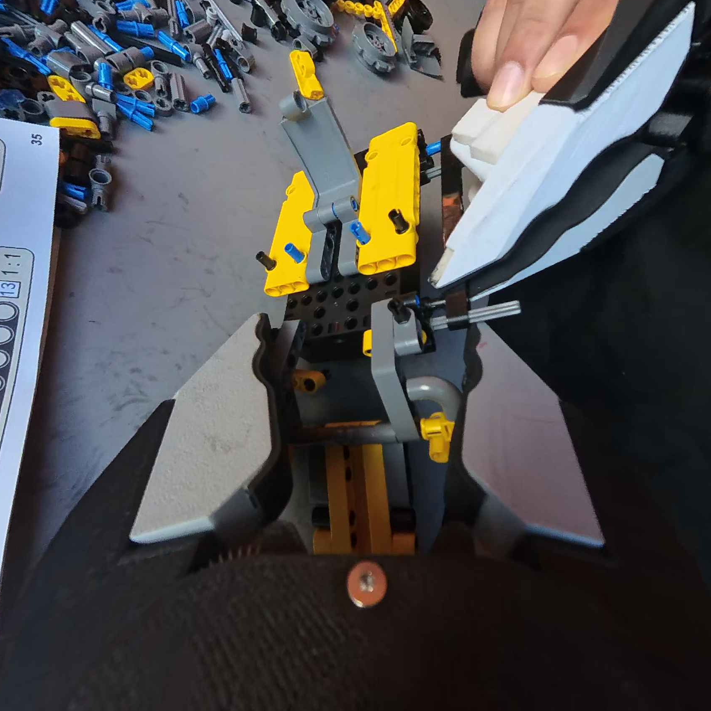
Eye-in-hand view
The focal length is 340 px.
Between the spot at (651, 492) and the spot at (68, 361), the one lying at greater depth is the spot at (651, 492).
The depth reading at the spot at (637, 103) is 0.10 m.
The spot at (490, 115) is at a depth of 0.12 m.
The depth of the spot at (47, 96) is 0.14 m.
